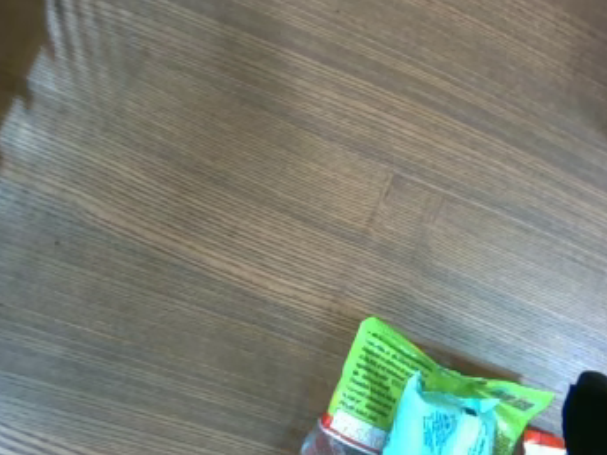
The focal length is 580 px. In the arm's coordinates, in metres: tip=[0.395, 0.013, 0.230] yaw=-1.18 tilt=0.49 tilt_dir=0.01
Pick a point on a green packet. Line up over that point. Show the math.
Green packet: at (383, 358)
Where the gripper would land: (199, 257)
Error right in the image ≈ 0.106 m
Error up in the image ≈ -0.058 m
Image right, in the arm's axes = (cos(yaw), sin(yaw)) = (cos(-1.18), sin(-1.18)) = (0.381, -0.925)
Image up, in the arm's axes = (-sin(yaw), cos(yaw)) = (0.925, 0.381)
Move = error right × image right + error up × image up = 0.106 × (0.381, -0.925) + (-0.058) × (0.925, 0.381) = (-0.013, -0.120) m
New position = tip + move = (0.395, 0.013) + (-0.013, -0.120) = (0.382, -0.107) m
Length of the move = √((-0.013)² + (-0.120)²) = 0.121 m
Lined up already (within 0.02 m)? 0.121 ≥ 0.02, so no
